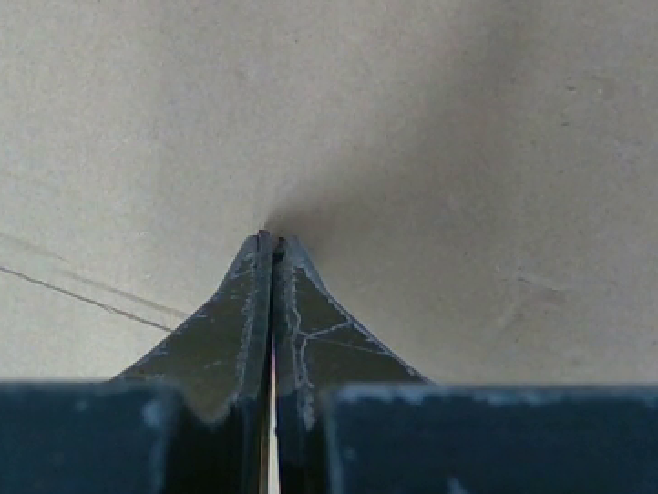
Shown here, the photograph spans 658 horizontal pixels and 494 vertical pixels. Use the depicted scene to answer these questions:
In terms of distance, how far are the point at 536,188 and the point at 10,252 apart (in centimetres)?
11.7

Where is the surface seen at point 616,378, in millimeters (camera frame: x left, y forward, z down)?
(-60, 155, 27)

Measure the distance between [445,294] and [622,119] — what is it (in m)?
0.05

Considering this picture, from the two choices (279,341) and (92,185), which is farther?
(92,185)

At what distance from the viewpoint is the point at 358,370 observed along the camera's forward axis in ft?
0.27

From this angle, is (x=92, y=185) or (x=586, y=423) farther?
(x=92, y=185)

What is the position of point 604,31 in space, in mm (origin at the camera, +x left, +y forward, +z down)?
(-49, 127, -39)

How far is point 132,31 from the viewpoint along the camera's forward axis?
0.14 meters

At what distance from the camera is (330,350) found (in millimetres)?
89

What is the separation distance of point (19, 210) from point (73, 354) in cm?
3.8

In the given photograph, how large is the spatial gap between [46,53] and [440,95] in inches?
3.17

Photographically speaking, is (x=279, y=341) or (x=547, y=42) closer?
(x=279, y=341)

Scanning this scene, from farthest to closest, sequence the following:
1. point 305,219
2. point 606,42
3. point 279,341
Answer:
point 305,219 > point 606,42 > point 279,341

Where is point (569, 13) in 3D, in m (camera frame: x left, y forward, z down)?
(-0.043, 0.126, -0.042)

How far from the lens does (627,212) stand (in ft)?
0.46

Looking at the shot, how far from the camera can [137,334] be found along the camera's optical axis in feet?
0.54

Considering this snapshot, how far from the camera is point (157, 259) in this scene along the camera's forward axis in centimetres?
15.7

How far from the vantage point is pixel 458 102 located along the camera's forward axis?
0.444 ft

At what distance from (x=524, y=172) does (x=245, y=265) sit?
0.06m

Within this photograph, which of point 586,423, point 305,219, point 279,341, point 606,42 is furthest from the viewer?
point 305,219

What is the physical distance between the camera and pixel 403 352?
15.9 centimetres

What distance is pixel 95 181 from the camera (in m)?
0.15

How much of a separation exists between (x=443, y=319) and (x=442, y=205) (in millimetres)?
26
